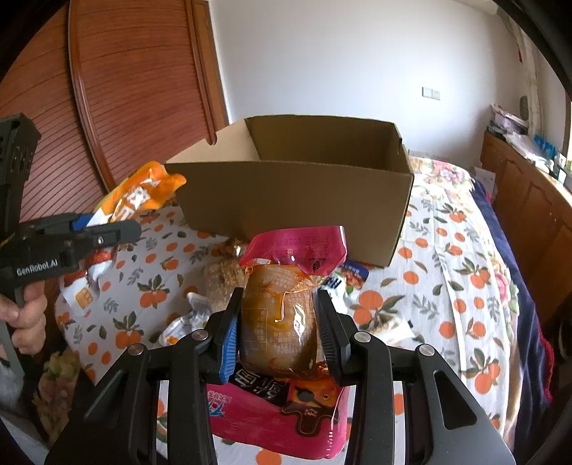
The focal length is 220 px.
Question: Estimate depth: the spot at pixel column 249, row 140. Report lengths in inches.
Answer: Roughly 17 in from the viewpoint.

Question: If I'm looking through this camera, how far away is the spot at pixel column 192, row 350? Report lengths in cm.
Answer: It's about 6 cm away.

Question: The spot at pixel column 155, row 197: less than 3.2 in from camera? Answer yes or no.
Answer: No

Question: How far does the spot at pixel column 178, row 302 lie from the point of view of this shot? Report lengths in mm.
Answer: Close to 237 mm.

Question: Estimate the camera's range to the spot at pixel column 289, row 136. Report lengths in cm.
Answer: I'd say 41 cm.

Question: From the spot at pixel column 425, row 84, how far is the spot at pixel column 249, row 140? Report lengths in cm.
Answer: Estimated: 180 cm.

